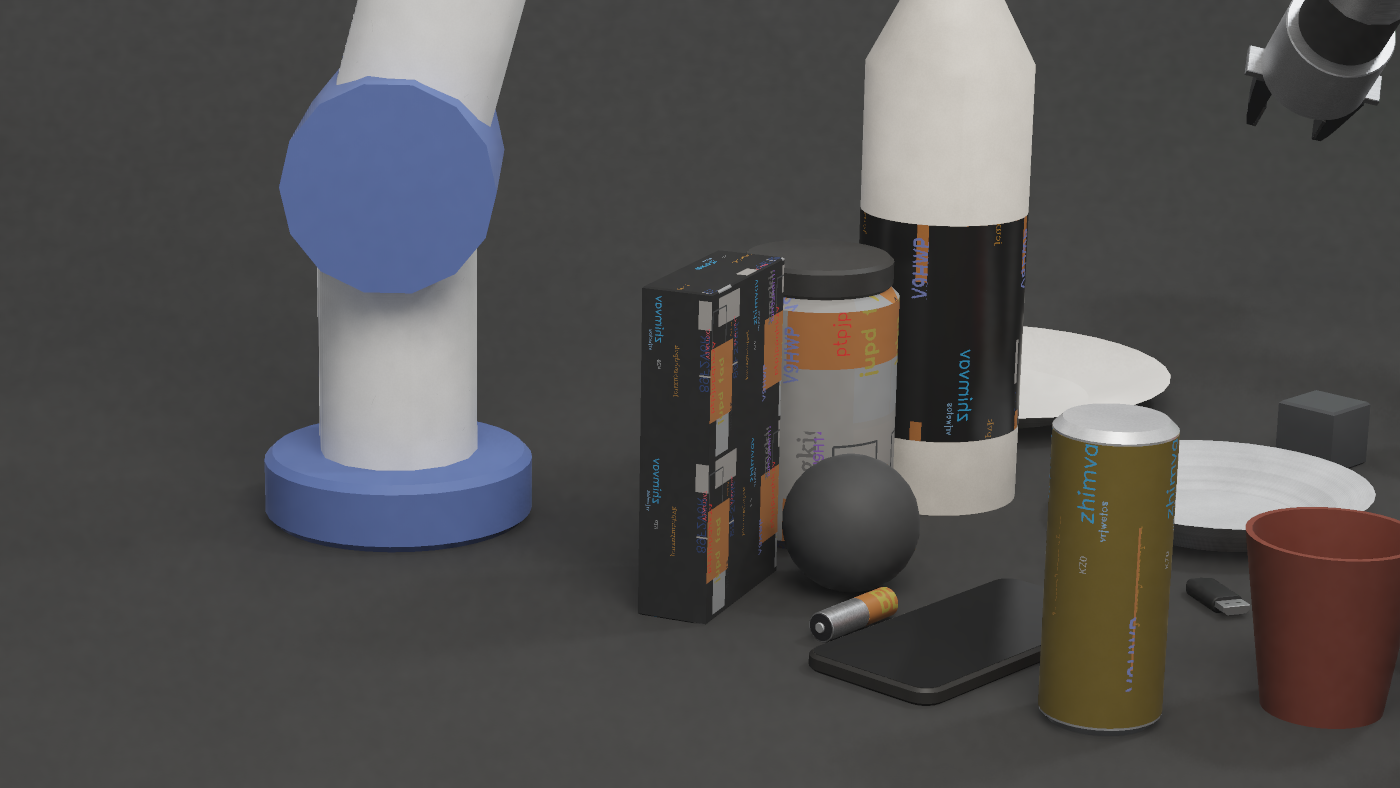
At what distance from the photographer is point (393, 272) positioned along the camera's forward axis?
4.677 feet

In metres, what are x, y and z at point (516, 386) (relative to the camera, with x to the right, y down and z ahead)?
(-0.111, -0.005, 1.764)

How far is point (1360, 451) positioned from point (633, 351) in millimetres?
471

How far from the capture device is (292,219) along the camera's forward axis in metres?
1.42

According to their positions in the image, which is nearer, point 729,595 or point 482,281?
point 729,595

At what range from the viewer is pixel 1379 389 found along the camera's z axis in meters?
1.79

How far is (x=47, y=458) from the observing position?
63.02 inches

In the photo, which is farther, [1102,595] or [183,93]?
[183,93]

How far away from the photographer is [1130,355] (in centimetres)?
179.4

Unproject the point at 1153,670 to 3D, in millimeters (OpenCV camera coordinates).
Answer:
(192, 117, 1232)

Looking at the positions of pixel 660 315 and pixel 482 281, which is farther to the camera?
pixel 482 281

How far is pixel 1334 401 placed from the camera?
5.336 feet

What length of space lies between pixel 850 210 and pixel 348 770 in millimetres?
1176

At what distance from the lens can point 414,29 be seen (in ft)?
4.63

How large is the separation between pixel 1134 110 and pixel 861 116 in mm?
270

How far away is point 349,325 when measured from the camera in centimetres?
145.6

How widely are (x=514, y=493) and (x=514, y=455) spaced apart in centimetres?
2.5
